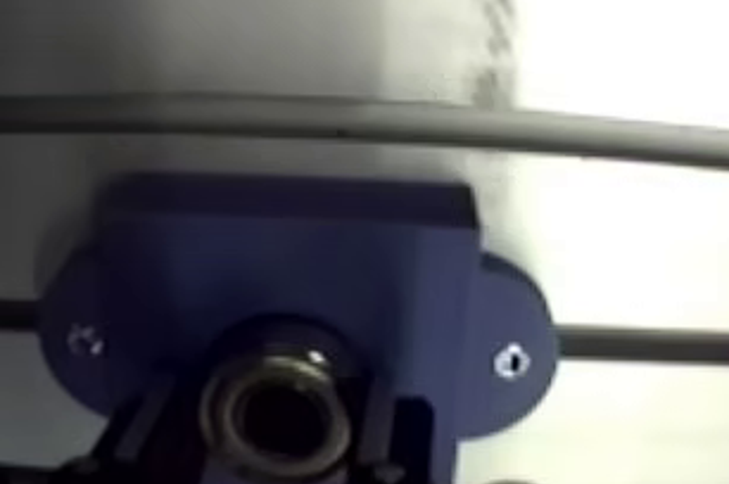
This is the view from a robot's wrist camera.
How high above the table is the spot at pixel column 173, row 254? approximately 0.9 inches
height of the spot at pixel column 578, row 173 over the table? approximately 0.0 inches
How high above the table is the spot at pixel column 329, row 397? approximately 1.3 inches
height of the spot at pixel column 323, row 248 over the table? approximately 0.9 inches
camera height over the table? approximately 7.3 inches
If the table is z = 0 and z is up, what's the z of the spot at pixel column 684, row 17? approximately 0.0 inches
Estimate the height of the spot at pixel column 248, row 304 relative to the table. approximately 0.9 inches
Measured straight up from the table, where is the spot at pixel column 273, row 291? approximately 0.9 inches
